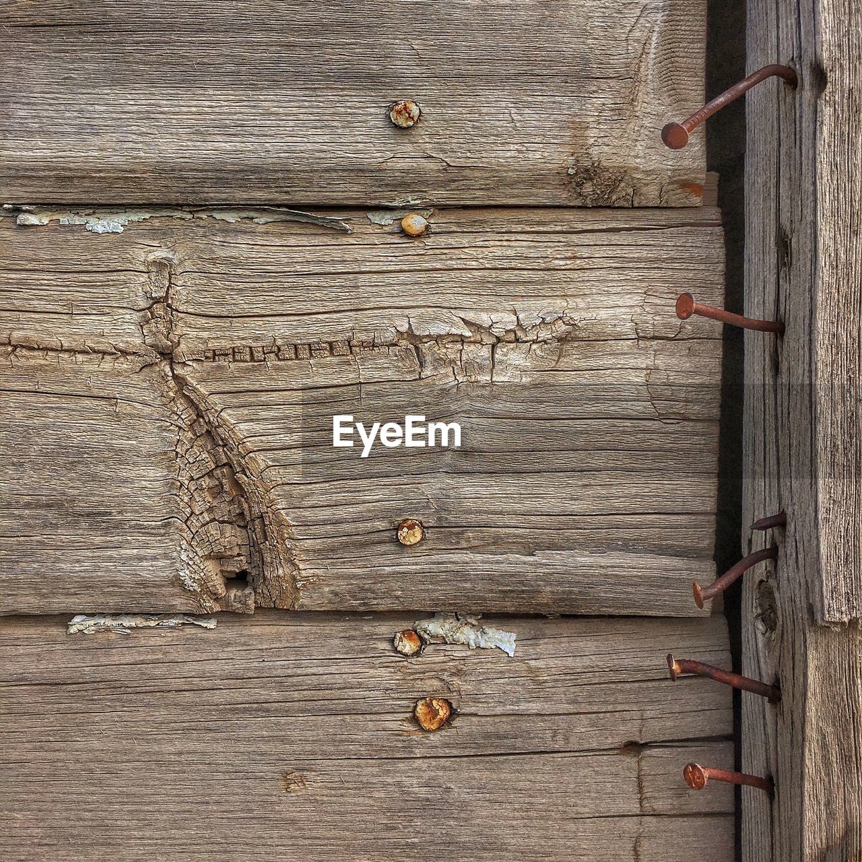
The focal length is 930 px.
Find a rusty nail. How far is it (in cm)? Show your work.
Position in the image: (722, 100)
Edge pixels: (662, 140), (785, 65)
Span in pixels = √((785 - 662)² + (140 - 65)²) = 144 px
Actual span ≈ 4.5 cm
Depth = focal length × actual span / span in pixels = 930 × 4.5 / 144 = 29.1 cm
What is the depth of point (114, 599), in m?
0.34
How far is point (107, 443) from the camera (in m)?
0.33
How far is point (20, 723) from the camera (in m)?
0.34
